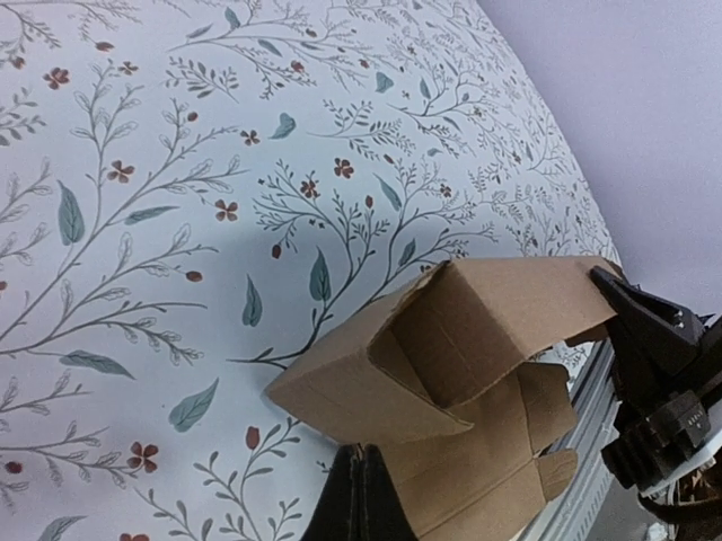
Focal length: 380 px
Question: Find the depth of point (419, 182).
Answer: 30.3 centimetres

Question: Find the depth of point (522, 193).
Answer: 41.1 centimetres

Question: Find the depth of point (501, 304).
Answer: 13.3 centimetres

